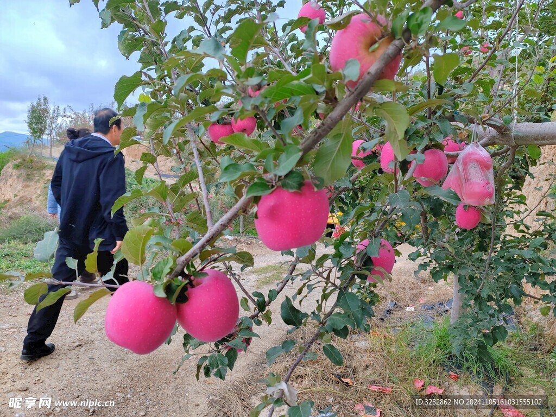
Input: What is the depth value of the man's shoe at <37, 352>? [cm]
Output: 290.2 centimetres
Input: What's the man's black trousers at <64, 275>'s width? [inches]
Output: 17.2 inches
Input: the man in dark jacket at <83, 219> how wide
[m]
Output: 0.510 metres
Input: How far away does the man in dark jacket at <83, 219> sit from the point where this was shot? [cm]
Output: 281.0 centimetres
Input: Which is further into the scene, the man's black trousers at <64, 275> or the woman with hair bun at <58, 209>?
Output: the woman with hair bun
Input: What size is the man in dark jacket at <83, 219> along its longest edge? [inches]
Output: 68.1 inches
